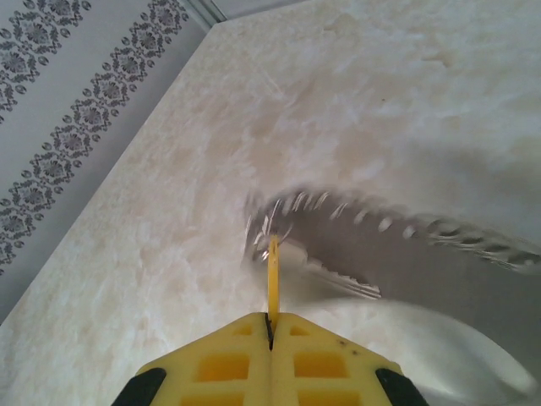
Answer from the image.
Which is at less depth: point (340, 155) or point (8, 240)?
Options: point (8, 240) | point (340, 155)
point (340, 155)
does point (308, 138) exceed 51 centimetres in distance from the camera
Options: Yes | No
No
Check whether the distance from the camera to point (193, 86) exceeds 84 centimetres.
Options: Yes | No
No
